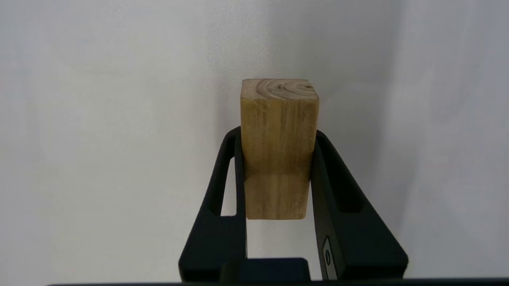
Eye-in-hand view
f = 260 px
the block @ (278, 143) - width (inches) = 1.2
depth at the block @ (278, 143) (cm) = 10.5
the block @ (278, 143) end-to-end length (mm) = 66
